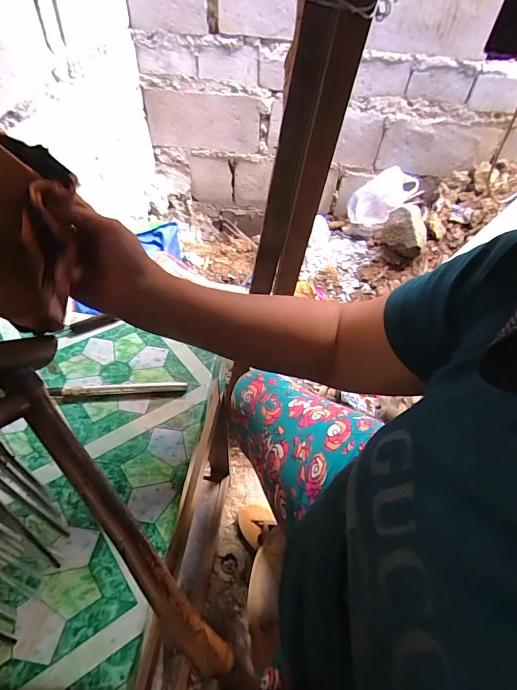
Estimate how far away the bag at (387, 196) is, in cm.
140.7
